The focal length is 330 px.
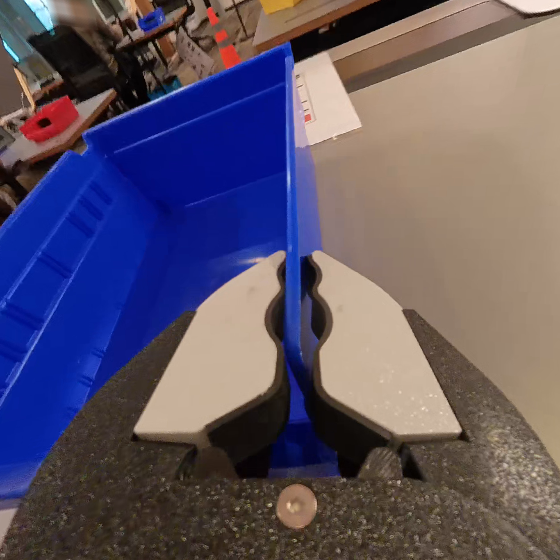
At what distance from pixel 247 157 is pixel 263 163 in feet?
0.053

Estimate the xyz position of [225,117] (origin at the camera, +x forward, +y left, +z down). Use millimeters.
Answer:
(300, 48, -145)

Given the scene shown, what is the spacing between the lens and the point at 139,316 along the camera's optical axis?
0.275 meters

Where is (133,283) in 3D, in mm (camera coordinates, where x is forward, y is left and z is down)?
(304, 131, 3)

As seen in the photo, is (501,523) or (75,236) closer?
(501,523)

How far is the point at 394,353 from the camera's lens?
80mm

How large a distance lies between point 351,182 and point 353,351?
240mm

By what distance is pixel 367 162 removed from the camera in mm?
301

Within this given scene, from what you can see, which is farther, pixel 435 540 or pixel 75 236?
pixel 75 236

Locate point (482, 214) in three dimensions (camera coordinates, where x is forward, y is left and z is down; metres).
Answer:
(0.214, -0.137, -0.044)

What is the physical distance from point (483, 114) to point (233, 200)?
0.792 ft

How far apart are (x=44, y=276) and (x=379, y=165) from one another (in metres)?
0.278

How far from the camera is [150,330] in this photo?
0.856 ft

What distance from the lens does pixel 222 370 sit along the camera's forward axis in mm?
77

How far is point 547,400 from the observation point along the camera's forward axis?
13.9 cm

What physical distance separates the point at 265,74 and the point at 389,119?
13.8 cm

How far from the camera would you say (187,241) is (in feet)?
1.057

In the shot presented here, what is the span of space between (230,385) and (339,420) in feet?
0.081

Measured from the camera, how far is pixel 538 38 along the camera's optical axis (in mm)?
322

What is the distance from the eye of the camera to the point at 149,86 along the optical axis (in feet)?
13.317
